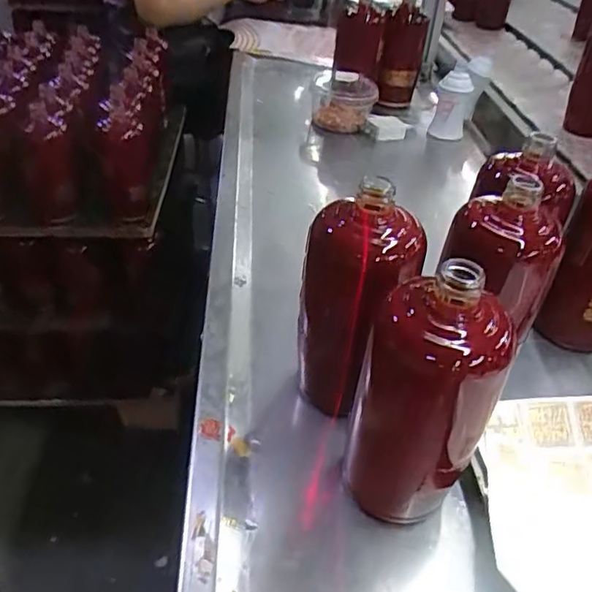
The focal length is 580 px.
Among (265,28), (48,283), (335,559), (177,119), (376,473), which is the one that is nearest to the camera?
(335,559)

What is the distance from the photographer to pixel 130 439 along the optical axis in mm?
1233

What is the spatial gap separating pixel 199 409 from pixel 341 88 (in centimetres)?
68.3

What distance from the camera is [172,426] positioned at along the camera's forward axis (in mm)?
1243

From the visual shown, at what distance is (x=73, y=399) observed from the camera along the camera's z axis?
1.220 m

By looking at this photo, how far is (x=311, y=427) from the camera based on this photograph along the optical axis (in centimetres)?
46.9

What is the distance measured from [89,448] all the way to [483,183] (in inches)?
39.50

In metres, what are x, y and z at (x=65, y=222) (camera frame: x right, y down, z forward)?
(-0.387, -0.123, 0.976)

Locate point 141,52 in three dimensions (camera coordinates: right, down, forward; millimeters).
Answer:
(-318, -500, 1196)

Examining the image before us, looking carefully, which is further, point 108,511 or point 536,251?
point 108,511

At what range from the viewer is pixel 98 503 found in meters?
1.181

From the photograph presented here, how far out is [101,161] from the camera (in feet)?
3.162

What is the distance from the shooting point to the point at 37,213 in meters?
0.959

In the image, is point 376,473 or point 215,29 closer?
point 376,473

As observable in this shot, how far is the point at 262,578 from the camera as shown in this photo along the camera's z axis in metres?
0.368

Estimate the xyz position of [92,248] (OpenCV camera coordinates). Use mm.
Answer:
(-369, -85, 1054)

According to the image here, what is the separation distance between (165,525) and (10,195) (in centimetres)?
69.7

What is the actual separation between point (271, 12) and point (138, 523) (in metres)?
1.233

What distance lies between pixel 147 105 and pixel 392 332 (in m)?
0.867

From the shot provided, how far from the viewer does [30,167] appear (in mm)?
944

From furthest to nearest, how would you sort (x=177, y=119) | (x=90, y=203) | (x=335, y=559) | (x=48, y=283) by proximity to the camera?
(x=177, y=119) > (x=48, y=283) > (x=90, y=203) > (x=335, y=559)

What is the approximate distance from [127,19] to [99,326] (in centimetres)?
75.0
